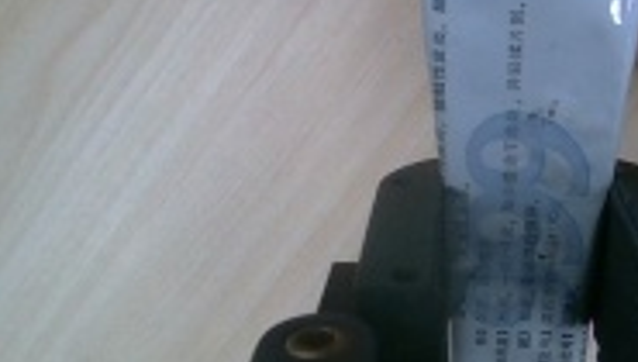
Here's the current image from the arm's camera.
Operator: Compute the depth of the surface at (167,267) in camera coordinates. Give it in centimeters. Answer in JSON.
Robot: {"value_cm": 24.2}
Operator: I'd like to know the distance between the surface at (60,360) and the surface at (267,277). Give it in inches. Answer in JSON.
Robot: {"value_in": 2.6}
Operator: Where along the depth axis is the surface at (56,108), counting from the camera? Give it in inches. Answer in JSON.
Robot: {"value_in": 9.5}
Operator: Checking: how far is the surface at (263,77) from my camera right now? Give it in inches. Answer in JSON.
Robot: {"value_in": 9.6}
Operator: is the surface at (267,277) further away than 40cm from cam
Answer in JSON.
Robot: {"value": false}
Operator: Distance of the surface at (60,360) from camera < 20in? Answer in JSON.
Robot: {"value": true}
